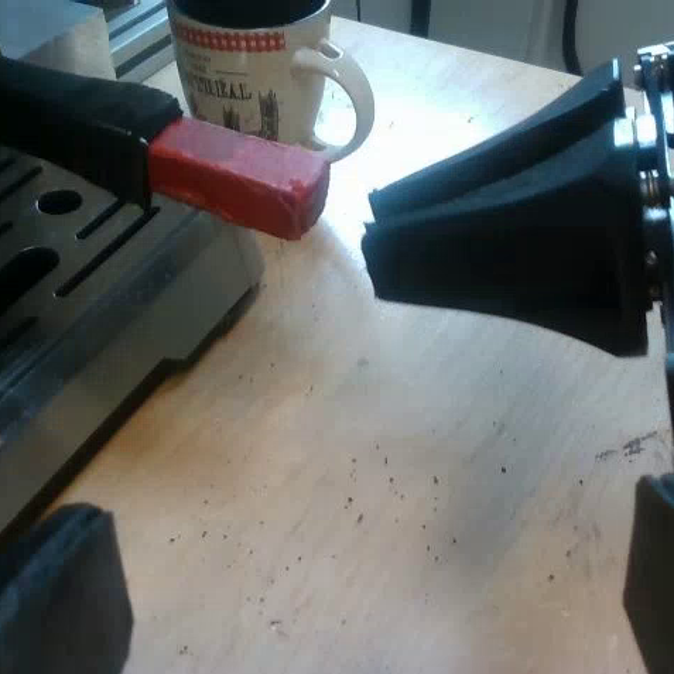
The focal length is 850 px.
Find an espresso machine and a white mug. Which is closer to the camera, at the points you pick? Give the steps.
Espresso machine: at (54, 380), depth ≈ 31.1 cm
White mug: at (272, 71), depth ≈ 41.8 cm
Depths: 31.1 < 41.8
Closer: espresso machine
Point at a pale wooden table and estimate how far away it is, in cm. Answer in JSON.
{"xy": [448, 426], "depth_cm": 36.5}
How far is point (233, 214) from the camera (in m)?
0.233
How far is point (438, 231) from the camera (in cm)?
21.0
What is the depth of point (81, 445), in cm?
32.8
